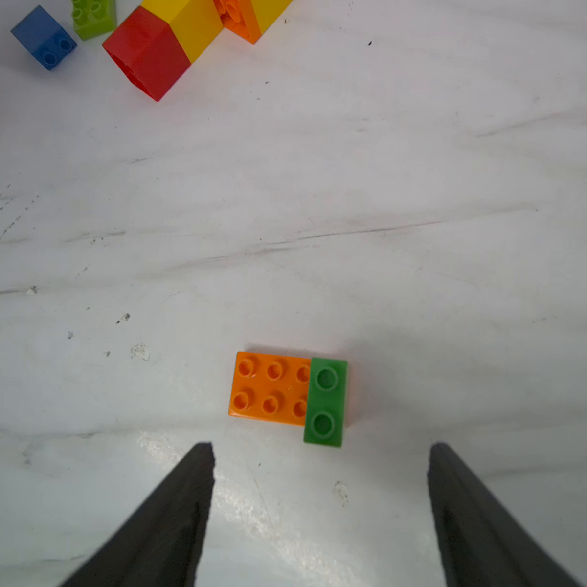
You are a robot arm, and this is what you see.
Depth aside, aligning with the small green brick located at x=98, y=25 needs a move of 18.4cm to the left and 14.2cm up.
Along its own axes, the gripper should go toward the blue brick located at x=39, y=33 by 22.4cm to the left and 13.5cm up.
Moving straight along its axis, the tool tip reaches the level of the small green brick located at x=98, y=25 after 26.1cm.
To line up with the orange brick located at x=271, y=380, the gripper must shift left.
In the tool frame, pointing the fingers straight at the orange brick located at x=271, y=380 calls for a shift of 2.7cm to the left and 3.3cm down.
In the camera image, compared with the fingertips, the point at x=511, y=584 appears lower.
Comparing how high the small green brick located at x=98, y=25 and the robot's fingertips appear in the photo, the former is higher.
